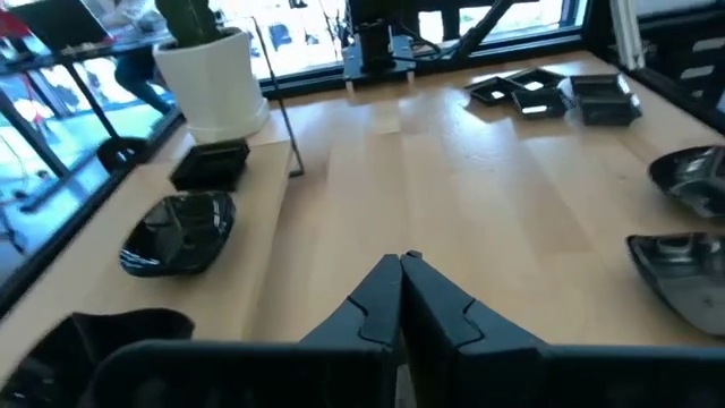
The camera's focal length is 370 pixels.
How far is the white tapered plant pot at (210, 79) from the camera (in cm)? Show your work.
True size ≈ 11.7 cm
Edge pixels: (175, 98), (254, 75)
Apparent size = √((254 − 175)² + (98 − 75)²) = 82 px
Distance = focal length × true size / apparent size = 370 × 11.7 / 82 = 52.8 cm
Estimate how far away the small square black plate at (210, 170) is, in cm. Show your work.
True size ≈ 6.6 cm
Edge pixels: (179, 164), (244, 164)
Apparent size = 244 − 179 = 65 px
Distance = focal length × true size / apparent size = 370 × 6.6 / 65 = 37.6 cm
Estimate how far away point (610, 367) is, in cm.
3.4
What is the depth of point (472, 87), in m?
0.552
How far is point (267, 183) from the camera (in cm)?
36.9
